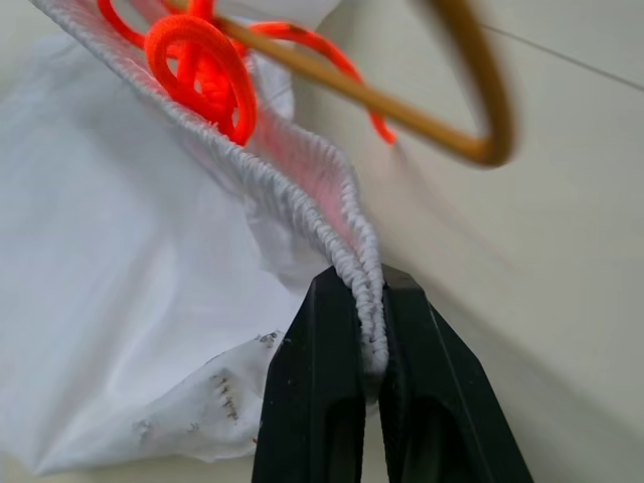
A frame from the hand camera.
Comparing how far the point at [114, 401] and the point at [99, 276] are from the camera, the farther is the point at [99, 276].
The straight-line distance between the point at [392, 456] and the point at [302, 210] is 4.9 centimetres.
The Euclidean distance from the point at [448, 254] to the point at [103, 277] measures 15.4 centimetres.
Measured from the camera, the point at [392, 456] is 6.4 centimetres away.
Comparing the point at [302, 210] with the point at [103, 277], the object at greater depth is the point at [103, 277].
